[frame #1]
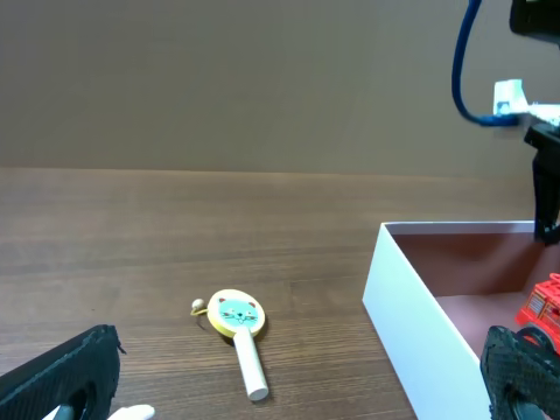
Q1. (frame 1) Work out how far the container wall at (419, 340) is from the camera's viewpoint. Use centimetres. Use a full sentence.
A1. Along the camera's viewing axis, the container wall at (419, 340) is 25.8 centimetres out.

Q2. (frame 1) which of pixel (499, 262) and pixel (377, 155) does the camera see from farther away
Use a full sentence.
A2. Between pixel (499, 262) and pixel (377, 155), the one lying at greater depth is pixel (377, 155).

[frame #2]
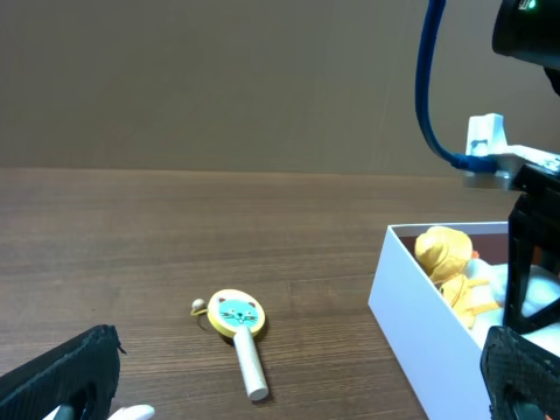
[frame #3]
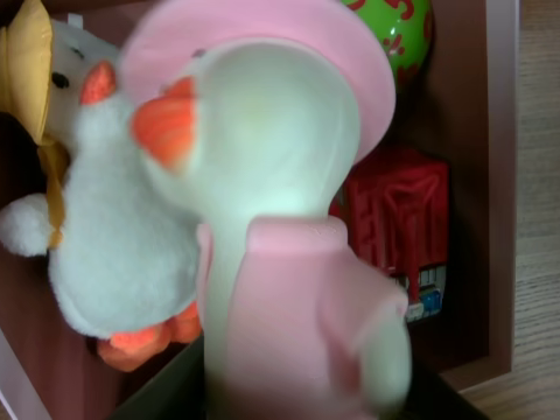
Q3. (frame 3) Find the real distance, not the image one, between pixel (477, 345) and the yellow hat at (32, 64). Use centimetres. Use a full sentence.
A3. The distance separating pixel (477, 345) and the yellow hat at (32, 64) is roughly 22.1 centimetres.

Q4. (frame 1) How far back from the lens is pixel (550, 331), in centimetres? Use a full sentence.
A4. The camera sees pixel (550, 331) at a depth of 29.4 centimetres.

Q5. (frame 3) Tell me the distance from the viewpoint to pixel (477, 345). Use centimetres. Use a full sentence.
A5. The z-distance from the camera to pixel (477, 345) is 17.9 centimetres.

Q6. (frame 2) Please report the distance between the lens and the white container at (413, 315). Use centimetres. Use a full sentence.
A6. The distance from the camera to the white container at (413, 315) is 27.4 centimetres.

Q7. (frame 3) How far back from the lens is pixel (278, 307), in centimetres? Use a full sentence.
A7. The distance from the camera to pixel (278, 307) is 7.4 centimetres.

